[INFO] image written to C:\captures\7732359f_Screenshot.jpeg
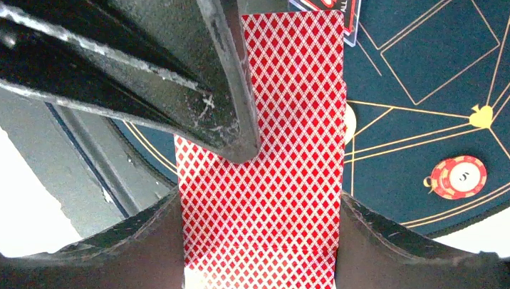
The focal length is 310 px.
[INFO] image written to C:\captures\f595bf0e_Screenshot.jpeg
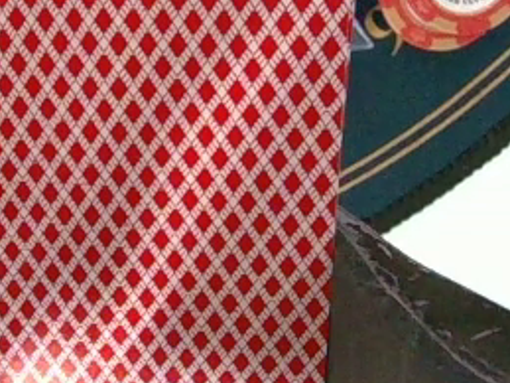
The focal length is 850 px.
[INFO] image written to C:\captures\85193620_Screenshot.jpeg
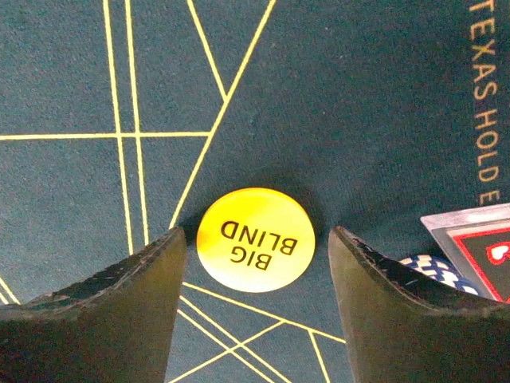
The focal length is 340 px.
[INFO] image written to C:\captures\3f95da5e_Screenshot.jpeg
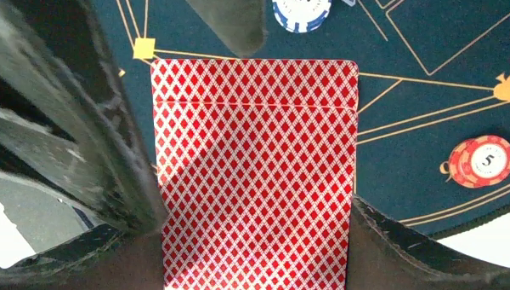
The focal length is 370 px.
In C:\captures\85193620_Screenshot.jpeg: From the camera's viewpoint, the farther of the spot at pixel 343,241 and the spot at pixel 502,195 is the spot at pixel 502,195.
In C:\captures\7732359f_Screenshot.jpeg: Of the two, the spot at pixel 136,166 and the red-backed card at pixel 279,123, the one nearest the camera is the red-backed card at pixel 279,123.
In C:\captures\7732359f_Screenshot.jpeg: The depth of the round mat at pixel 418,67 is 11.0 inches.
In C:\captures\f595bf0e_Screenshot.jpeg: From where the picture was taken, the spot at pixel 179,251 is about 4.8 inches away.
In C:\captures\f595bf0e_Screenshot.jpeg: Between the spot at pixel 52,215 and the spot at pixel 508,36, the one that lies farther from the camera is the spot at pixel 508,36.
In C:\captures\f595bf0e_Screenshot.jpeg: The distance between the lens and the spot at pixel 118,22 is 4.4 inches.
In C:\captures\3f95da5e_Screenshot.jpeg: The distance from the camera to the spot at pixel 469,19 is 10.8 inches.
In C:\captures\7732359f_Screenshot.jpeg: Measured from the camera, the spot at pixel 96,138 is 12.4 inches away.
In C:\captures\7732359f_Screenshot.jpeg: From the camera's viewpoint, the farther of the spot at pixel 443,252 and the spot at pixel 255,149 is the spot at pixel 255,149.
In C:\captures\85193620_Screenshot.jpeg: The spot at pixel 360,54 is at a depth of 4.7 inches.
